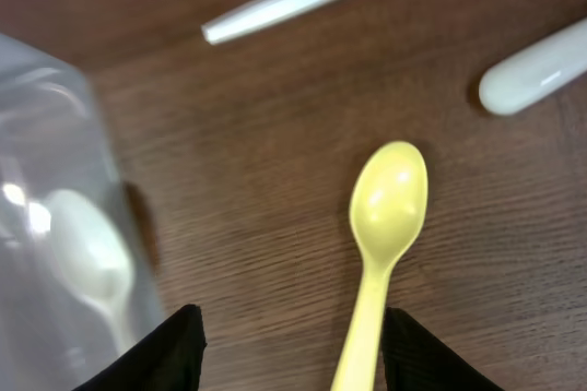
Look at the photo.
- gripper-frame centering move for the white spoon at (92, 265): left: 0.105 m, down: 0.040 m
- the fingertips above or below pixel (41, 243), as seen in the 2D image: below
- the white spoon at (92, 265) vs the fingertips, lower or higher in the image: higher
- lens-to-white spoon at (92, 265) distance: 0.184 m
